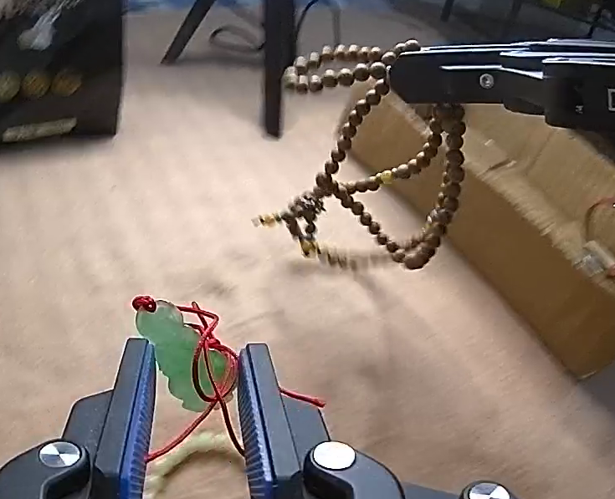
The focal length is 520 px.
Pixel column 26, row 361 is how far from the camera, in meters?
0.199 meters
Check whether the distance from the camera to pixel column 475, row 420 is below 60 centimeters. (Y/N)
Y
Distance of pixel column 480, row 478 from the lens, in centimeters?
22.4 centimeters
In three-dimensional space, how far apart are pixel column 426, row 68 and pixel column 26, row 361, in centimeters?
20.2 centimeters
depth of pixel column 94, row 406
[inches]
3.5 inches
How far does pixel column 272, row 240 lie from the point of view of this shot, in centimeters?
29.8 centimeters
